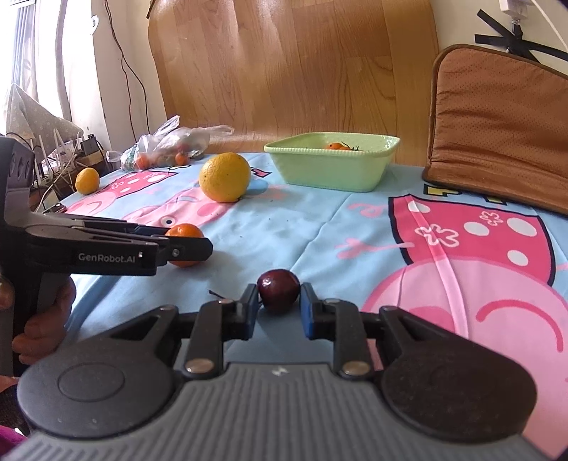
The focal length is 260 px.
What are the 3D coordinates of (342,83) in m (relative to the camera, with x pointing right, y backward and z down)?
(0.127, -0.448, -0.277)

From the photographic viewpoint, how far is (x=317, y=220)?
0.261 meters

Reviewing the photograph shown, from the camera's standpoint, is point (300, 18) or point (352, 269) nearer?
point (352, 269)

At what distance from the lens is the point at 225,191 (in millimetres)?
308

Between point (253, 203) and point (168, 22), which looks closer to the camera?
point (253, 203)

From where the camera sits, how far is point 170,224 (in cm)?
29.6

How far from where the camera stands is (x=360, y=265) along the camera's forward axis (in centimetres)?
19.0

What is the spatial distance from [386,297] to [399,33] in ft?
1.438

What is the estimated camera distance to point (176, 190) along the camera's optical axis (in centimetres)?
40.5

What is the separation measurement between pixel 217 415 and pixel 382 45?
518 millimetres

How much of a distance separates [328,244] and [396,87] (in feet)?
1.213

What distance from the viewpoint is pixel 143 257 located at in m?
0.140

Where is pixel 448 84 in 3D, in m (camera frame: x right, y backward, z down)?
(0.292, -0.334, -0.243)

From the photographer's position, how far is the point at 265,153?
0.547 m

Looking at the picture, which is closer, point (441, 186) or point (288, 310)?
point (288, 310)

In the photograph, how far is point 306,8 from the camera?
38.0cm

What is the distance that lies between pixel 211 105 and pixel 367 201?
1.785ft

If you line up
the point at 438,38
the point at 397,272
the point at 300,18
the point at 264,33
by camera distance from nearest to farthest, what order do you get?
the point at 397,272, the point at 438,38, the point at 300,18, the point at 264,33

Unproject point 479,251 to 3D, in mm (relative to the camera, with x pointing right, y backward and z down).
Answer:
(172, -176, 20)

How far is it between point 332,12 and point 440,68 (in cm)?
21.9

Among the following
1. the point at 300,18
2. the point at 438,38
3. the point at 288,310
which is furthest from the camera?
the point at 300,18

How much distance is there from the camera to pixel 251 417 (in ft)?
0.129

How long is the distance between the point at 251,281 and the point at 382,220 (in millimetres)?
139
